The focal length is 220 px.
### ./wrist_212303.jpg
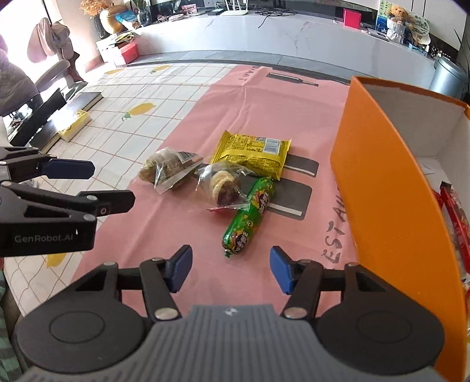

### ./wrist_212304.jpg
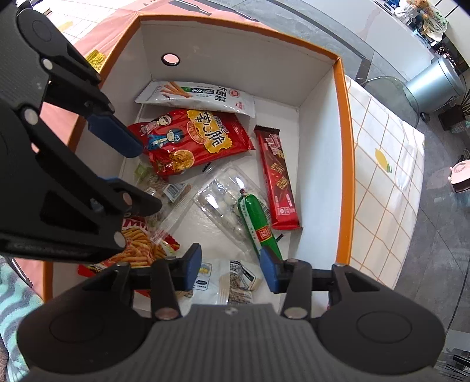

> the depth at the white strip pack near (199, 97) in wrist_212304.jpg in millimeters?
~225 millimeters
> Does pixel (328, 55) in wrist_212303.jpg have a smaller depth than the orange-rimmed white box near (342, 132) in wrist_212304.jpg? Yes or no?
no
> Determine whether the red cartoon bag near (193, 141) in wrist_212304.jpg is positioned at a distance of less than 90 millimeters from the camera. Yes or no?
no
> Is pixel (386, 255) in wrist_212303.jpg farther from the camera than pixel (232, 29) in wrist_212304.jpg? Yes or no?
no
